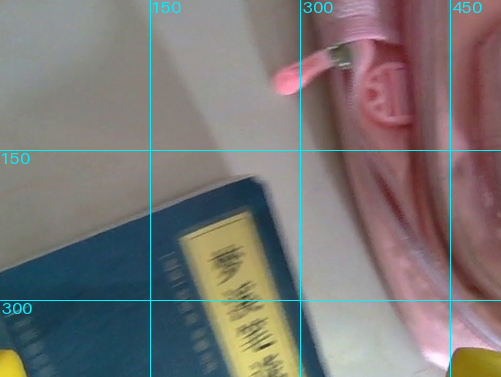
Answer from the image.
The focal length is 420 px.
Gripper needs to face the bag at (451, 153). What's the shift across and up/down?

Go 114 millimetres right and 7 millimetres up.

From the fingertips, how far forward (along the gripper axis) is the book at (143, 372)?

Around 59 millimetres to go.

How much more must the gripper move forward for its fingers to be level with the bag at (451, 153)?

141 millimetres forward.

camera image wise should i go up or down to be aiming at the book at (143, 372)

Nudge it down.

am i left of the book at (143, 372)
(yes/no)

no

